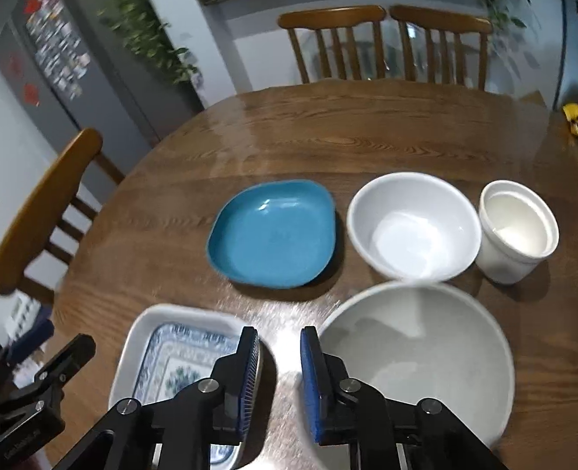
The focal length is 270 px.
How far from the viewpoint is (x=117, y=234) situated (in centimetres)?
38.0

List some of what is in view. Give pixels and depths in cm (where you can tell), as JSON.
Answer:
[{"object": "white bowl", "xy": [414, 228], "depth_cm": 24.7}, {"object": "teal plate", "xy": [274, 237], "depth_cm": 28.7}, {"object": "small white cup", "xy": [519, 233]}, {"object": "large pale bowl", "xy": [414, 359], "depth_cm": 17.7}]

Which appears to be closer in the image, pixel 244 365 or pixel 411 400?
pixel 244 365

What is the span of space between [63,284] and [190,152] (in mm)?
343

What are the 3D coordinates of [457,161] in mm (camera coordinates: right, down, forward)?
(221, -103, 298)

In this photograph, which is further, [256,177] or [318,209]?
[256,177]

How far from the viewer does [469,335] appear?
0.494 feet

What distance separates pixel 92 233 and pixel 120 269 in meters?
0.169

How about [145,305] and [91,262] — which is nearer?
[145,305]

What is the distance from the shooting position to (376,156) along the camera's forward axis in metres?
0.332

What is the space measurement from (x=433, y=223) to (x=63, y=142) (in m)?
1.778

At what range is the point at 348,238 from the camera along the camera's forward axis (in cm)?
26.5

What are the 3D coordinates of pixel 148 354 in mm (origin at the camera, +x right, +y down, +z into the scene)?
(-145, 120, 231)

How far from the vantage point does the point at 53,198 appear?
0.421 metres

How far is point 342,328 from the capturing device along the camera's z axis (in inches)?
6.52

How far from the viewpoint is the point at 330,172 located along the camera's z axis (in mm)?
331

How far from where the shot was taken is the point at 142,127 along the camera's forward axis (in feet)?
3.378

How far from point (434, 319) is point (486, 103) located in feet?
1.574
